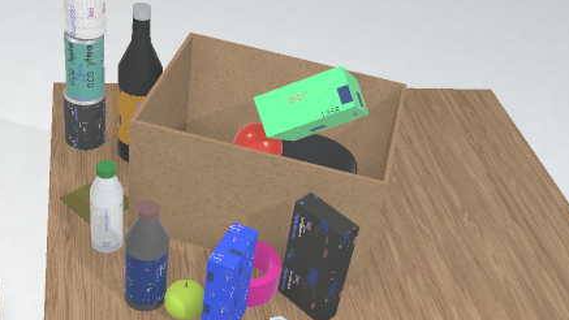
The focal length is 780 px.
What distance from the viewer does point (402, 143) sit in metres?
1.632

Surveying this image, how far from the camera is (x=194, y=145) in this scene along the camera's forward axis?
1189 mm

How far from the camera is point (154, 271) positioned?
113.6 centimetres

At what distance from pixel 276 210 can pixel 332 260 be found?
0.146 m

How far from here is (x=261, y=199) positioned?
4.014 feet

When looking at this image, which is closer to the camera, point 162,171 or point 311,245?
point 311,245

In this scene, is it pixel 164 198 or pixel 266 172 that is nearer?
pixel 266 172

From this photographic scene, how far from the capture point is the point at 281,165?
1.176 meters

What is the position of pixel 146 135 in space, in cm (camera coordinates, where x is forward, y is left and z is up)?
(119.9, 21.0, 3.6)

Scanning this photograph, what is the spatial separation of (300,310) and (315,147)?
0.349 meters

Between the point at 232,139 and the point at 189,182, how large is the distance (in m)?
0.315

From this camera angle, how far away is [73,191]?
54.02 inches

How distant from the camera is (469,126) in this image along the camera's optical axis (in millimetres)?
1720

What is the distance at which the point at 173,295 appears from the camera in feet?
3.777

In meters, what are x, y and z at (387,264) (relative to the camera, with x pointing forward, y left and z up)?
(1.338, -0.177, -0.181)

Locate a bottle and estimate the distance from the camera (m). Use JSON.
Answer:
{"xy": [146, 259], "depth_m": 1.116}

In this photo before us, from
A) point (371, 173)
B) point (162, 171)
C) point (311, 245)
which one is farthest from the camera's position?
point (371, 173)

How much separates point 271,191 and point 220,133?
0.356 meters
